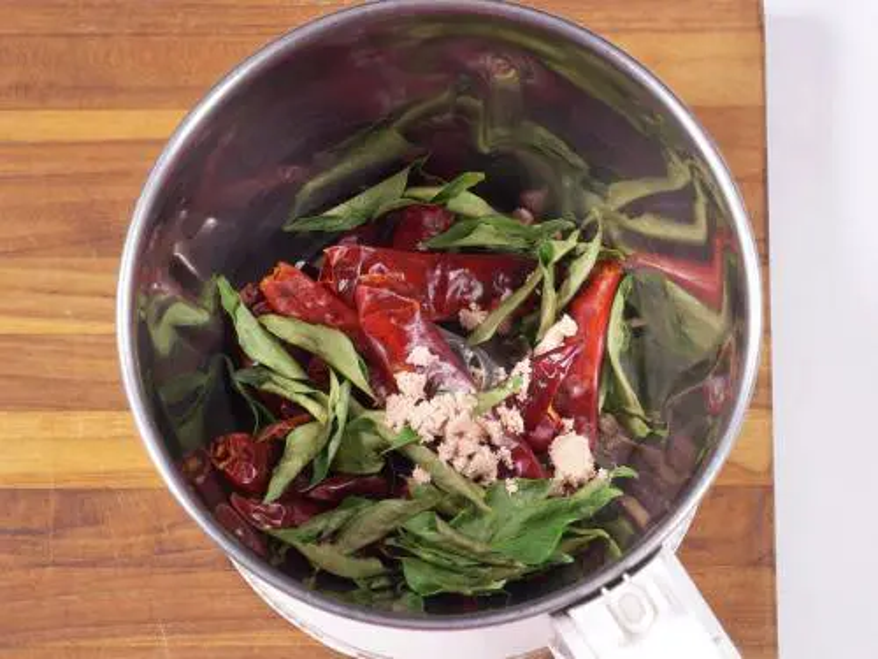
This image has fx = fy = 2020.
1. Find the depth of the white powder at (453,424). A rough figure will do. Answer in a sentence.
The white powder at (453,424) is at a depth of 39 cm.
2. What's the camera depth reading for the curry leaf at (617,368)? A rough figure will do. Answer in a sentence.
The image puts the curry leaf at (617,368) at a depth of 41 cm.
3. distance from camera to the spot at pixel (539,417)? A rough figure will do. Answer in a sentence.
In this image, the depth of the spot at pixel (539,417) is roughly 41 cm.
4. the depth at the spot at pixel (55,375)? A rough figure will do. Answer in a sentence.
The spot at pixel (55,375) is at a depth of 44 cm.
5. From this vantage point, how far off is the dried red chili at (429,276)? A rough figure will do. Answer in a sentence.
The scene depth at the dried red chili at (429,276) is 42 cm.
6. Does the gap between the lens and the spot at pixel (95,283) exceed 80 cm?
no
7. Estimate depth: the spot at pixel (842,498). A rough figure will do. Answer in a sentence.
The depth of the spot at pixel (842,498) is 50 cm.
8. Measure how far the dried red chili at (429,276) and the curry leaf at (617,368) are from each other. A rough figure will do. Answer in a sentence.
The distance separating the dried red chili at (429,276) and the curry leaf at (617,368) is roughly 4 cm.
